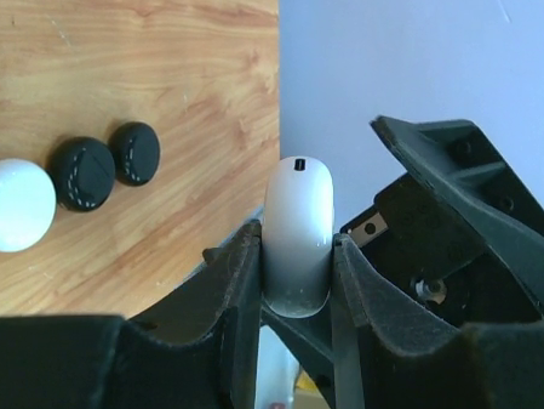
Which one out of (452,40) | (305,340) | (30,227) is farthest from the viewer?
(452,40)

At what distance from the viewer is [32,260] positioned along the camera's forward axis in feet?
0.956

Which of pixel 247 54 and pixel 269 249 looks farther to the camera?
pixel 247 54

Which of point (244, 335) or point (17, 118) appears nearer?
point (244, 335)

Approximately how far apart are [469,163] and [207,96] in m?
0.339

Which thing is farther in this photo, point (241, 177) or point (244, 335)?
point (241, 177)

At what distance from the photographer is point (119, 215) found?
37.0cm

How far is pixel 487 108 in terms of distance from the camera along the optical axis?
2.356ft

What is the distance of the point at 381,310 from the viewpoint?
0.276 feet

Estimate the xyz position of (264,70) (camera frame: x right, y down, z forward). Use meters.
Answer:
(-0.010, -0.185, 0.648)

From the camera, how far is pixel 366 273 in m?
0.104

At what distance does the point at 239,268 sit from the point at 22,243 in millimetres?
197

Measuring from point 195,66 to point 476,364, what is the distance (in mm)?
458

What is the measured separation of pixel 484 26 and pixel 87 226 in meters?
0.631

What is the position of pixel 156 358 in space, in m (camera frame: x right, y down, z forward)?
(-0.011, 0.014, 0.046)

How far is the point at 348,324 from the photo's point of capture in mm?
86

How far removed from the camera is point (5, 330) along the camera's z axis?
0.115 feet

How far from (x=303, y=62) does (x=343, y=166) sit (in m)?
0.193

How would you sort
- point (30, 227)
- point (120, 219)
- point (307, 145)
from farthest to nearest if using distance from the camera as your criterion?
point (307, 145) → point (120, 219) → point (30, 227)

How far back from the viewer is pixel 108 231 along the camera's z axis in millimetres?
359

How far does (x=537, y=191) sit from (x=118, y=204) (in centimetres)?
65.7

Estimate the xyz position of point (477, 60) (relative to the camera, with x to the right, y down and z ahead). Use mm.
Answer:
(317, -221, 698)

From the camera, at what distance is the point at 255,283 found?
120mm
